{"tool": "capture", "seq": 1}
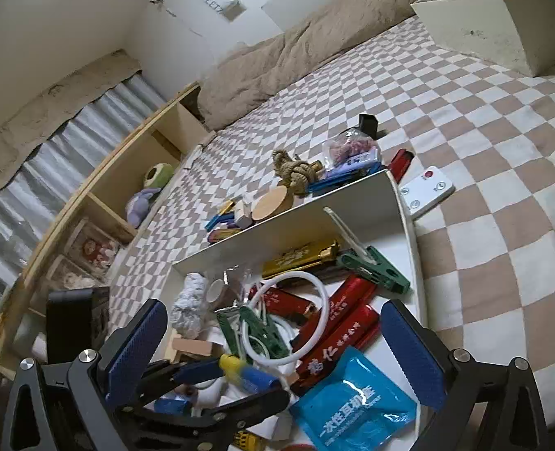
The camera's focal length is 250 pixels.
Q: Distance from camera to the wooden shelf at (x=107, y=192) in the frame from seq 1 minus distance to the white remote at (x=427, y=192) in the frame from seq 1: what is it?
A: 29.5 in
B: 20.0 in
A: A
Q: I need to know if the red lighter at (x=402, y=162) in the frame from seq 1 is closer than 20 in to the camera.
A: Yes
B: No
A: A
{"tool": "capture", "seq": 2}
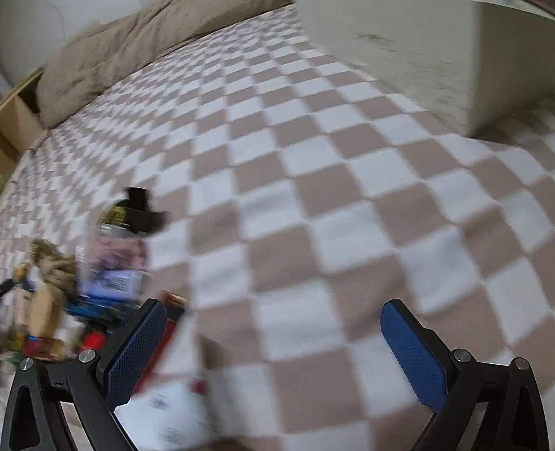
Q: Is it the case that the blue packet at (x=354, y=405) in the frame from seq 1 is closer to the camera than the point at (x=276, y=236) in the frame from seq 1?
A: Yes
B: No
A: A
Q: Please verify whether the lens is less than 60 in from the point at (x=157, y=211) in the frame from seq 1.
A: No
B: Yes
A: B
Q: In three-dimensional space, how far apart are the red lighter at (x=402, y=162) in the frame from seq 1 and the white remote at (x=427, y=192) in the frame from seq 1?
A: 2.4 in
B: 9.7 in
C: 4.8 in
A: A
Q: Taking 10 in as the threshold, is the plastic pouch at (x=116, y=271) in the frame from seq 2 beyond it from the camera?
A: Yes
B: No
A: B
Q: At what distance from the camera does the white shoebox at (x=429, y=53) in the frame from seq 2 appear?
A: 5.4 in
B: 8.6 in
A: A
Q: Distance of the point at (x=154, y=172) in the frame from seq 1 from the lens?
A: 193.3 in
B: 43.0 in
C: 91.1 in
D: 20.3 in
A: B
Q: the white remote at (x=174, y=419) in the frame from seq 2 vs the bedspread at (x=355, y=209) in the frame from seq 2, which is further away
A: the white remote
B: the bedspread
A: B
